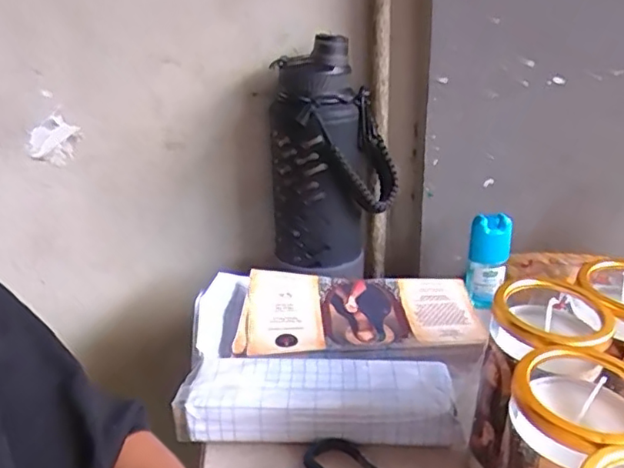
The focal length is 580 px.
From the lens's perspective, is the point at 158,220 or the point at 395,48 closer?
the point at 395,48

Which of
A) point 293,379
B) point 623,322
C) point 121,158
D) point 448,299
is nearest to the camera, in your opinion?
point 623,322

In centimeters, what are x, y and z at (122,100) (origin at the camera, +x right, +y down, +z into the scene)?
(-20.1, -14.2, 61.9)

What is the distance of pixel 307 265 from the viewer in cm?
60.1

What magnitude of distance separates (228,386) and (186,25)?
36.4 cm

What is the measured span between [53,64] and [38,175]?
4.89 inches

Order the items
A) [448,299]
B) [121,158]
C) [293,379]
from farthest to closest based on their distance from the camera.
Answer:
[121,158], [448,299], [293,379]

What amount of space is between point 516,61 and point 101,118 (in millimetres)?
434

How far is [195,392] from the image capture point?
17.18 inches

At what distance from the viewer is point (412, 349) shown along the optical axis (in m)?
0.48

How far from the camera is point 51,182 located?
0.65 m

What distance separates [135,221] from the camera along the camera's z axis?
672 millimetres

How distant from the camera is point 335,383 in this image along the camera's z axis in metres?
0.45

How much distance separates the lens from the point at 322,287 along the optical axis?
0.56m

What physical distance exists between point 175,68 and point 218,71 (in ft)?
0.15

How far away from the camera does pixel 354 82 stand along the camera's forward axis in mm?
570

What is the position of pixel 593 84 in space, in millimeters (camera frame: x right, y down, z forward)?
(287, -152, 591)

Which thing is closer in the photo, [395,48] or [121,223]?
[395,48]

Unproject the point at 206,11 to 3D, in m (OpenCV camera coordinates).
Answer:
(-0.106, -0.224, 0.586)

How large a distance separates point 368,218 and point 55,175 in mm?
353

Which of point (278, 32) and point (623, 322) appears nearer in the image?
point (623, 322)

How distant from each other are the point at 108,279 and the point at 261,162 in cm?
23.0

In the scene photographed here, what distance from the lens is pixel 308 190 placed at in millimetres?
568
